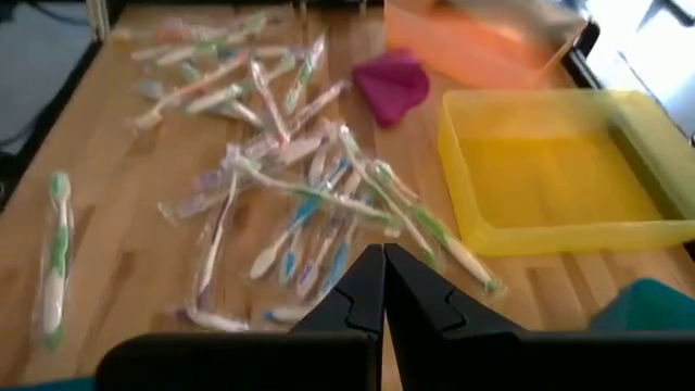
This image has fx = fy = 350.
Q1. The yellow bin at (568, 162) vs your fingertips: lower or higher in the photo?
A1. Higher.

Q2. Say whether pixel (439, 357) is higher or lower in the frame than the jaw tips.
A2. Lower.

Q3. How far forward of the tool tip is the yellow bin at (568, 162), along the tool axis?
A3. Approx. 0.321 m.

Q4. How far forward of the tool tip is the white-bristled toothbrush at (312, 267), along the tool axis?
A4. Approx. 0.190 m.

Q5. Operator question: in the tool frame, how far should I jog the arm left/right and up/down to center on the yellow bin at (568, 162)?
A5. 0.251 m to the right and 0.057 m down.

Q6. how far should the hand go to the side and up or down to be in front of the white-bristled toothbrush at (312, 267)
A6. 0.051 m to the left and 0.125 m down.

